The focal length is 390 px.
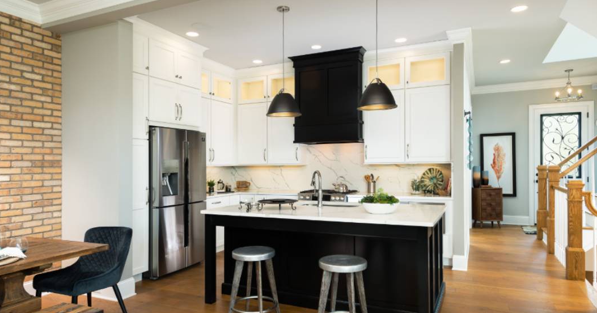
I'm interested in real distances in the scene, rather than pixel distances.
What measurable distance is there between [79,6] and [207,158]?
2638 millimetres

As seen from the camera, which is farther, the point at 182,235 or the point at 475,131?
the point at 475,131

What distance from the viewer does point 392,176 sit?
575cm

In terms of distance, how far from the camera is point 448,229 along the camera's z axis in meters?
4.81

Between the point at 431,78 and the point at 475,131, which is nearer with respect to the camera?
the point at 431,78

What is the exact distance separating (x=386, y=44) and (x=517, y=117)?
455cm

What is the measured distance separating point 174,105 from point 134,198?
1.22m

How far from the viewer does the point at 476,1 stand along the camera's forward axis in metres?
3.72

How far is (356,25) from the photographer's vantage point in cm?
438

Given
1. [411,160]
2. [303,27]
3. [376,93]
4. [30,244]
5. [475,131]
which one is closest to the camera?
[30,244]

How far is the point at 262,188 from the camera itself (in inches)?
261

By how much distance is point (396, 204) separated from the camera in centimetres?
318

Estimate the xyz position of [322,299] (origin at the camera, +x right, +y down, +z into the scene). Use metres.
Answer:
(0.17, 1.02, 2.83)

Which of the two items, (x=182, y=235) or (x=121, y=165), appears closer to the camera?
(x=121, y=165)

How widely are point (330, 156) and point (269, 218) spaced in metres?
2.94

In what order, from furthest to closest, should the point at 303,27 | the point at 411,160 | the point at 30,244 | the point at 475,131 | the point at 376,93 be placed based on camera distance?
1. the point at 475,131
2. the point at 411,160
3. the point at 303,27
4. the point at 376,93
5. the point at 30,244

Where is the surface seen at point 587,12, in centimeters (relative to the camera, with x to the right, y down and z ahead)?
(283, -141, 380)

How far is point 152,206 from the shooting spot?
14.1ft

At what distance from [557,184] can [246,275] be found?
4.60 m

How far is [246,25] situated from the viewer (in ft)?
14.3

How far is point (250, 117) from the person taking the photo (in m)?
6.32

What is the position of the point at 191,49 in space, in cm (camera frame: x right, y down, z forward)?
(-136, -137, 500)

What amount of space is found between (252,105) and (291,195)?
1614 millimetres
